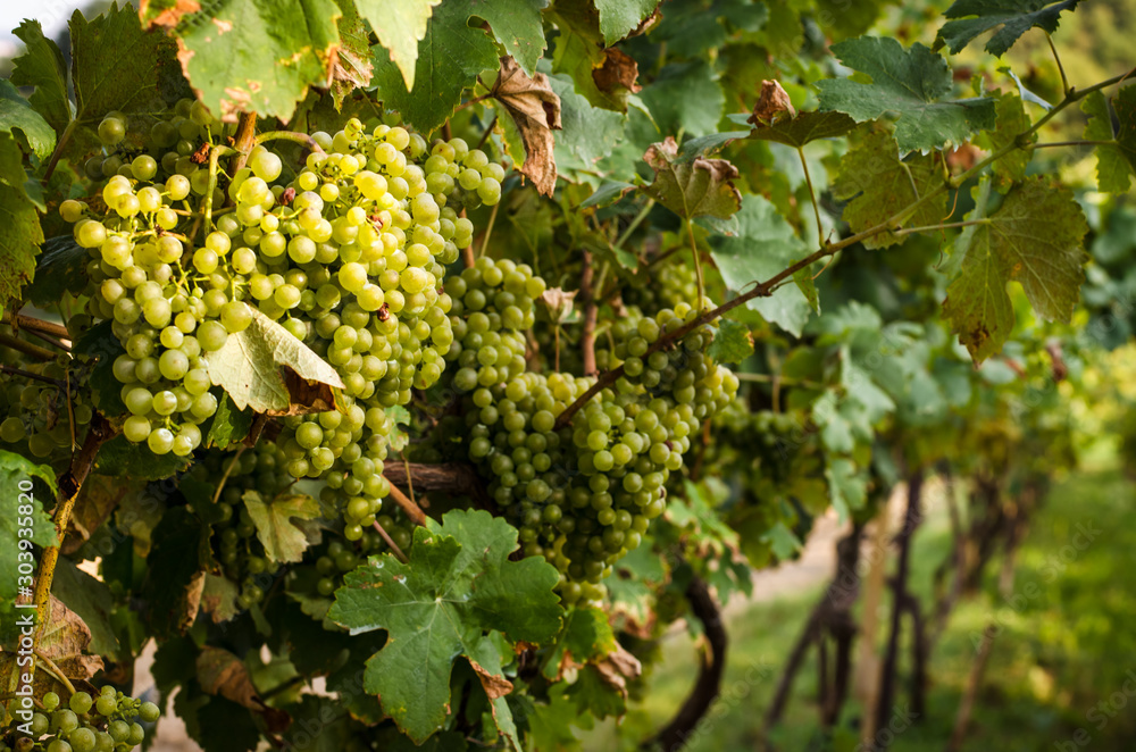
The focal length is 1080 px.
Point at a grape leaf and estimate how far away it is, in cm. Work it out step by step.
Position in the image: (444, 610)
Edges: (365, 681), (515, 546)
Size in pixels = √((515 - 365)² + (681 - 546)²) = 202 px
Physical size ≈ 9.6 cm
Distance from the camera = focal length · physical size / size in pixels = 1080 · 9.6 / 202 = 51.3 cm
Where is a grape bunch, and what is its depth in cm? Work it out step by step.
Position in the image: (292, 278)
Edges: (98, 319), (469, 241)
Size in pixels = √((469 - 98)² + (319 - 241)²) = 379 px
Physical size ≈ 14.4 cm
Distance from the camera = focal length · physical size / size in pixels = 1080 · 14.4 / 379 = 41.0 cm
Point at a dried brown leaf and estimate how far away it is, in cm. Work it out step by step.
Position in the image: (532, 119)
Edges: (511, 58), (551, 194)
Size in pixels = √((551 - 511)² + (194 - 58)²) = 142 px
Physical size ≈ 6.8 cm
Distance from the camera = focal length · physical size / size in pixels = 1080 · 6.8 / 142 = 51.7 cm
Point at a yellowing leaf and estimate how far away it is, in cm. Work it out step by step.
Position in the image: (269, 368)
Edges: (215, 350), (342, 387)
Size in pixels = √((342 - 215)² + (387 - 350)²) = 132 px
Physical size ≈ 4.9 cm
Distance from the camera = focal length · physical size / size in pixels = 1080 · 4.9 / 132 = 40.1 cm
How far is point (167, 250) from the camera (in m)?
0.382
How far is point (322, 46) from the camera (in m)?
0.383
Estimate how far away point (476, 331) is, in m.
0.571
